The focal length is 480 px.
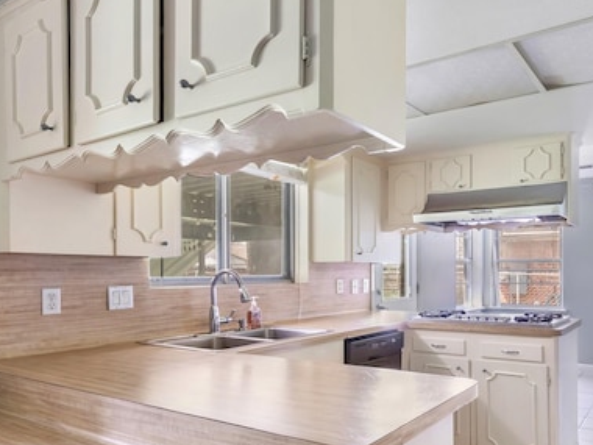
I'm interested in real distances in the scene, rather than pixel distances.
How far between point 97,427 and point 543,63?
2.26 m

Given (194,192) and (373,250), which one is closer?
(194,192)

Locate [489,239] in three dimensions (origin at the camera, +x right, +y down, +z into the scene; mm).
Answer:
(2339, 205, 5523)

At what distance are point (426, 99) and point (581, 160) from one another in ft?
8.55

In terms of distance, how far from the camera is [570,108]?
263cm

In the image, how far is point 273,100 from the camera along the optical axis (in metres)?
1.09

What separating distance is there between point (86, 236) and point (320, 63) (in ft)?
4.51

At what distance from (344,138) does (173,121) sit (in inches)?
17.4

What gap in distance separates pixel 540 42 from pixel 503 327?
5.29 feet

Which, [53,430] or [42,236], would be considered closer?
[53,430]

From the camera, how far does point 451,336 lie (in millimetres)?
2943

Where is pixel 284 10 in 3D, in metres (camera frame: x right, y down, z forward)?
(-0.02, -0.45, 1.09)

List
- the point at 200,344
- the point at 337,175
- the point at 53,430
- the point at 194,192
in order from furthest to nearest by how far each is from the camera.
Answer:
the point at 337,175
the point at 194,192
the point at 200,344
the point at 53,430

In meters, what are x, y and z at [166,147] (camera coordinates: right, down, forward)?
(-0.36, -0.21, 1.48)

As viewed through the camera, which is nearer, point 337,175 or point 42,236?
point 42,236

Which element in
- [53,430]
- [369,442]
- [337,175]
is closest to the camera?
[369,442]

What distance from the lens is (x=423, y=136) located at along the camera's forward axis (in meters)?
3.30

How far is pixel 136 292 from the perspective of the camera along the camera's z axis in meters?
2.38

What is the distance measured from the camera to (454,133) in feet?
10.5

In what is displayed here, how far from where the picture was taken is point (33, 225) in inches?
73.4

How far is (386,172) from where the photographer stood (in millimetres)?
4019

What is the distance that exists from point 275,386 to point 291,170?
2160mm

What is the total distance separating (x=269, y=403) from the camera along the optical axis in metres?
1.16
